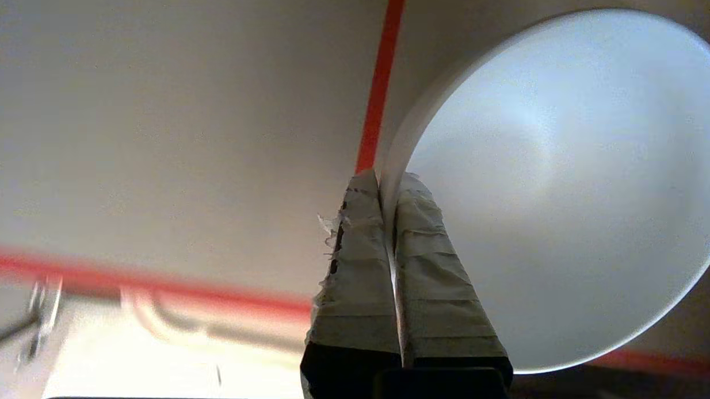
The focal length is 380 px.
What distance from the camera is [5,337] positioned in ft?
1.17

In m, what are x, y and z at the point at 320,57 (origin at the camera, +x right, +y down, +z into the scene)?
(-0.020, -0.084, 0.223)

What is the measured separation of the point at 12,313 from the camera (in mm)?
358

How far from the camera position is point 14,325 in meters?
0.37

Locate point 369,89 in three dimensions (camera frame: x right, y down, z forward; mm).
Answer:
(9, -66, 226)

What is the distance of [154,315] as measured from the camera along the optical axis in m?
0.25

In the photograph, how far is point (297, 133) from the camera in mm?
224

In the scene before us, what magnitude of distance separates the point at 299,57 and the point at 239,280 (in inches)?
5.40

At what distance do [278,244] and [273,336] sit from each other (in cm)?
8.7

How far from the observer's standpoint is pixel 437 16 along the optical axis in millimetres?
231

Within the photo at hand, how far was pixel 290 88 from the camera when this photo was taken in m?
0.22

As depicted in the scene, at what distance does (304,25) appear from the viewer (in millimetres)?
221

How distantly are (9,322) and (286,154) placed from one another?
0.35 m

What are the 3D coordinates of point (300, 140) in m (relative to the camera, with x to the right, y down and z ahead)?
(-0.033, -0.035, 0.225)

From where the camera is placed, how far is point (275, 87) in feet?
0.73
